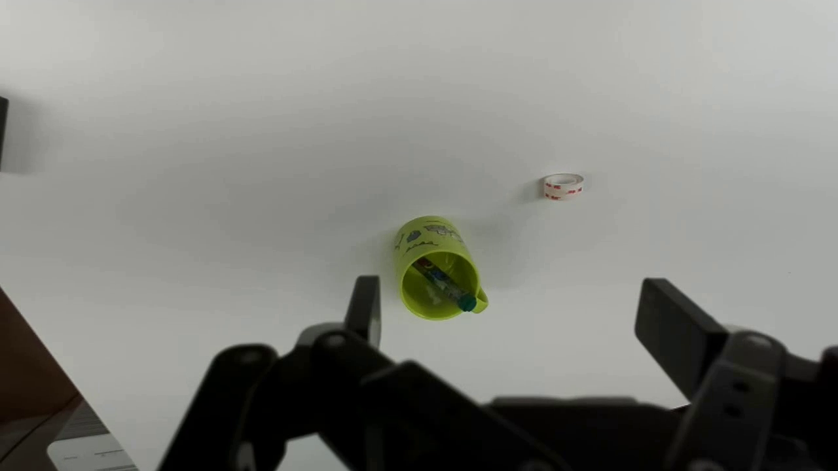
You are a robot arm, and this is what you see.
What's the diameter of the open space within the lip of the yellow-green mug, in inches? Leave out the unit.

3

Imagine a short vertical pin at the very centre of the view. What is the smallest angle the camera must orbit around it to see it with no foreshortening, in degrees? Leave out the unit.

65

